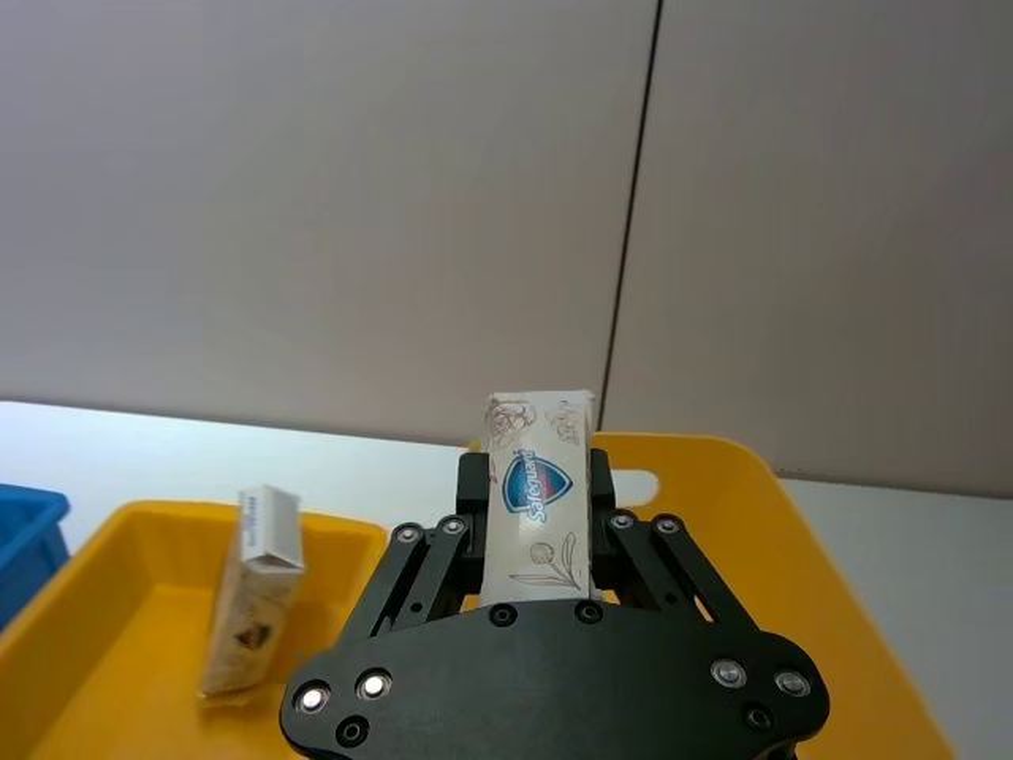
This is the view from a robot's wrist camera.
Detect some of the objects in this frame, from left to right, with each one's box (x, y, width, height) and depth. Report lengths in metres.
- blue plastic bin: [0, 484, 70, 145]; 0.374 m
- yellow plastic bin: [0, 434, 953, 326]; 0.379 m

